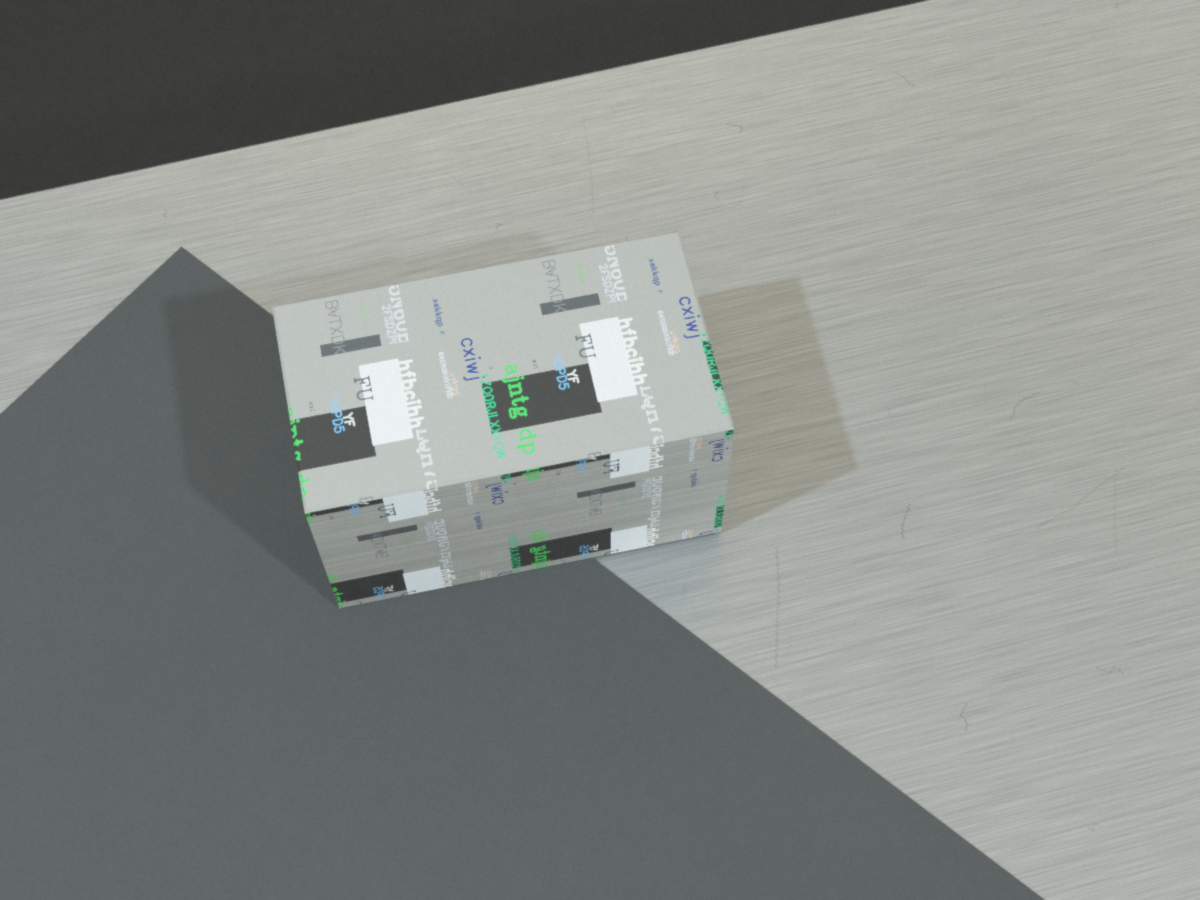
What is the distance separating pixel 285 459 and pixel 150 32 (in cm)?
124.8

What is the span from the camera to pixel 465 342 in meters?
0.536

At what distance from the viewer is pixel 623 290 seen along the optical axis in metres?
0.544

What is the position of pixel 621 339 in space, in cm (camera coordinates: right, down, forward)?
(0.6, -3.2, 53.7)

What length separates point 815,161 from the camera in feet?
2.149

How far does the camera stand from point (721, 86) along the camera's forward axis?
67.0 centimetres

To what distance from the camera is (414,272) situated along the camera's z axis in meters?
0.635

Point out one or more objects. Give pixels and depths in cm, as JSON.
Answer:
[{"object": "box", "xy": [505, 418], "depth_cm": 52.5}]

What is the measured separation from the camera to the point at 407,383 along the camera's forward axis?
1.741 feet

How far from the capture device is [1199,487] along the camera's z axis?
597 millimetres

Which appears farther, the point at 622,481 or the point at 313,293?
the point at 313,293

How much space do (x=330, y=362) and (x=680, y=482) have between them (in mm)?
109

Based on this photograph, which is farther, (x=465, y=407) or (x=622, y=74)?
(x=622, y=74)

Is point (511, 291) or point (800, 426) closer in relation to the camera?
point (511, 291)

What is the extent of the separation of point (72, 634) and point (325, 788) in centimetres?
9.6

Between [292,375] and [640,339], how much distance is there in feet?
0.332

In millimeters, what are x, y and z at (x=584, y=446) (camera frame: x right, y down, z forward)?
(-4, -1, 521)

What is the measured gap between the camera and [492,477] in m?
0.519
